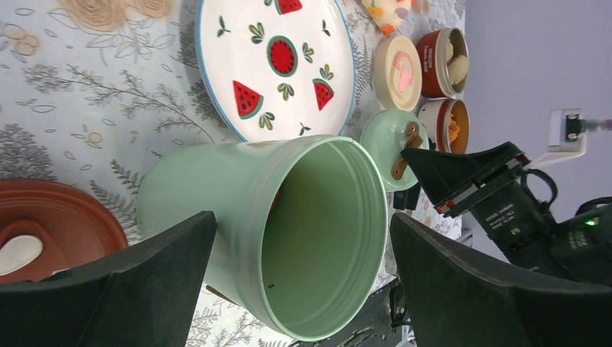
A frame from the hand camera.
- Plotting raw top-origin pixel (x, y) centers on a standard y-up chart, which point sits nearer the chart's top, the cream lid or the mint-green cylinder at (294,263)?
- the mint-green cylinder
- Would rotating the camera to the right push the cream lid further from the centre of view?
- no
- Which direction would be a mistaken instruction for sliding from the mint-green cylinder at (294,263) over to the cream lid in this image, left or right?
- left
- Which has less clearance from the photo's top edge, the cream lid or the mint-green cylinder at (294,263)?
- the cream lid
